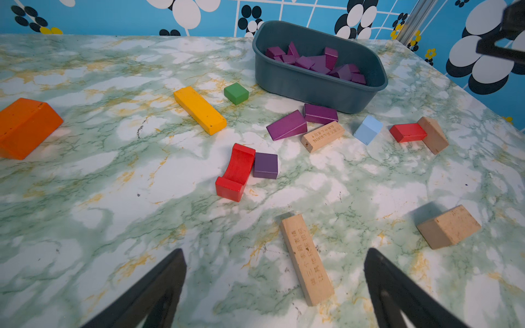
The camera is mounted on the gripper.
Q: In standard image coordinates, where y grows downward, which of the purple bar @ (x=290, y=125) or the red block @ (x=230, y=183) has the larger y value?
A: The red block
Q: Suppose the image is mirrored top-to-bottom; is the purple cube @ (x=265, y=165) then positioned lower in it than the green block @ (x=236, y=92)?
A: No
